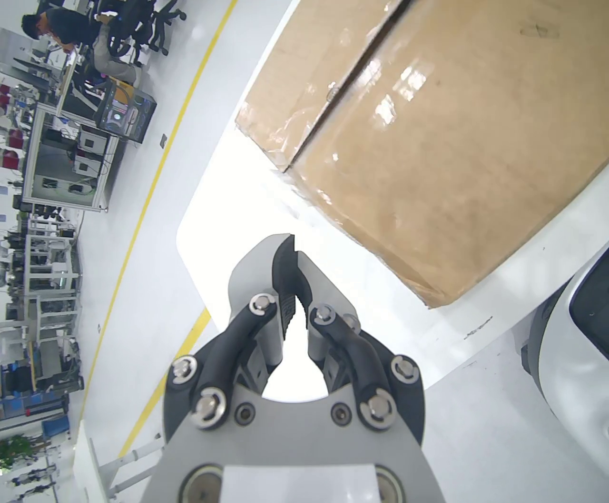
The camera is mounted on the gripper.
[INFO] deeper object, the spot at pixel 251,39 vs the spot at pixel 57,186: spot at pixel 57,186
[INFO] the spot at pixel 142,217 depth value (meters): 2.22
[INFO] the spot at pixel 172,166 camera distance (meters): 1.92
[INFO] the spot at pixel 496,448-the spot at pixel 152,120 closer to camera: spot at pixel 496,448
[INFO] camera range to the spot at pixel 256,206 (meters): 0.43
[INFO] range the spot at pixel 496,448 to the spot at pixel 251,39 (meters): 2.37
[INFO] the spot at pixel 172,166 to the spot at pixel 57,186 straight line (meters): 1.82
